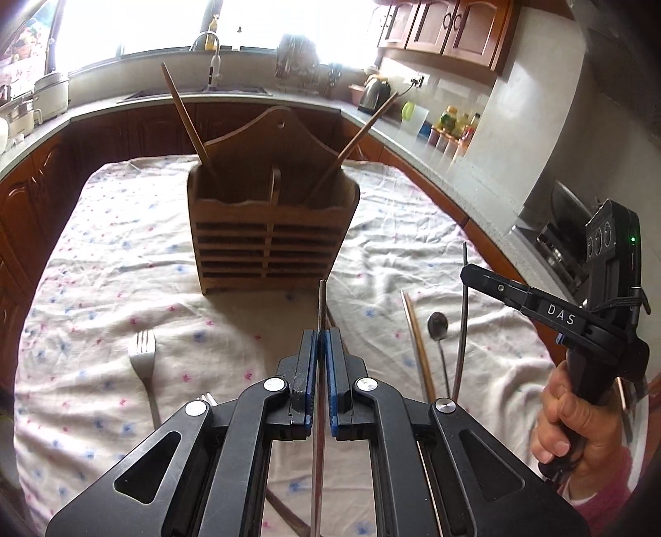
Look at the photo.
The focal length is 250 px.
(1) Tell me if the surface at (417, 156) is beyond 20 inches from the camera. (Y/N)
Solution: Y
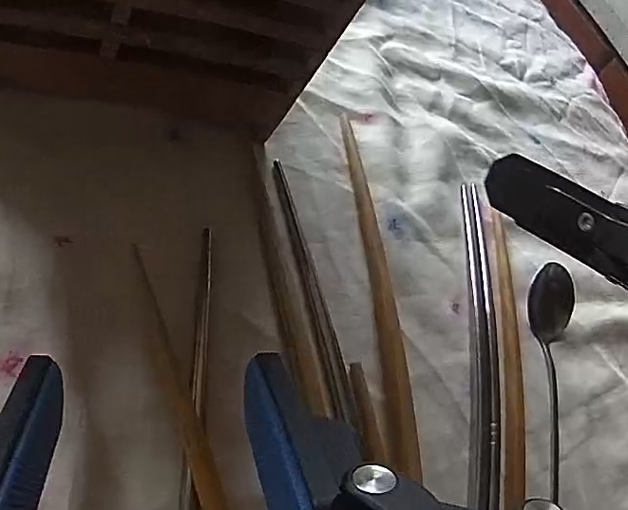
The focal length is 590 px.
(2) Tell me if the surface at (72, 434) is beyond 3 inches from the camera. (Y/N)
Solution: Y
